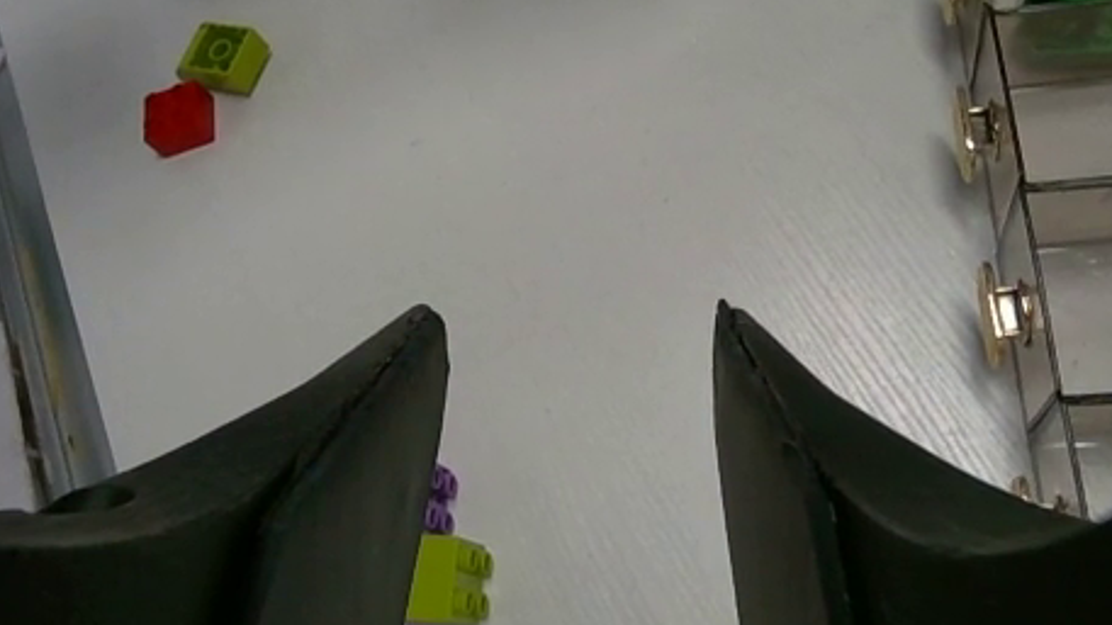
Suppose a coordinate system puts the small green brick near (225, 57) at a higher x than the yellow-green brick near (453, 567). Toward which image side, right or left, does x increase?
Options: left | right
left
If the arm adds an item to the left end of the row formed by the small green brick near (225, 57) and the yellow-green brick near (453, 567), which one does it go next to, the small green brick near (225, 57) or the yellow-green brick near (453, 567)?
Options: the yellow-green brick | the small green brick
the small green brick
